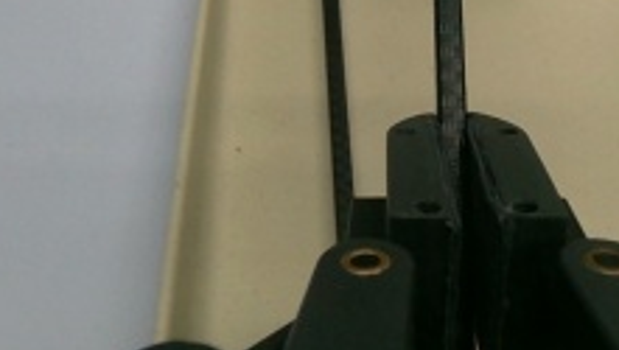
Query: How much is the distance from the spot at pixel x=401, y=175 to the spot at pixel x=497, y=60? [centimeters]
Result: Looks like 12.5 cm.
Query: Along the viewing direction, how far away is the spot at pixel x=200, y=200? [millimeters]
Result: Around 153 mm.
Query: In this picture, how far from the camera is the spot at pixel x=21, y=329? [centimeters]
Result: About 13.9 cm from the camera.
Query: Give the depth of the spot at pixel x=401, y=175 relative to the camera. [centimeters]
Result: Close to 8.3 cm.
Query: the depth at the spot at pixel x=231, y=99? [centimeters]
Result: It's 17.6 cm away.
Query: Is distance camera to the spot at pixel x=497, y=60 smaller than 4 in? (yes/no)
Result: No.
